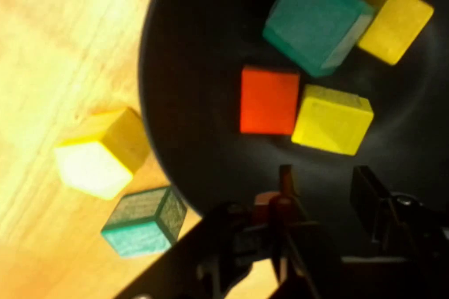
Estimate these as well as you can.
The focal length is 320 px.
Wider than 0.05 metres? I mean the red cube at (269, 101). no
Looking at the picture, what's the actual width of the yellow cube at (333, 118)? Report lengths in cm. 3.5 centimetres
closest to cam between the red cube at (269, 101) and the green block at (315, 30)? the green block
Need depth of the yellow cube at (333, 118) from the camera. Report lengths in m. 0.157 metres
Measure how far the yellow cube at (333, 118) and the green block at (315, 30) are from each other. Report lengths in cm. 4.4 centimetres
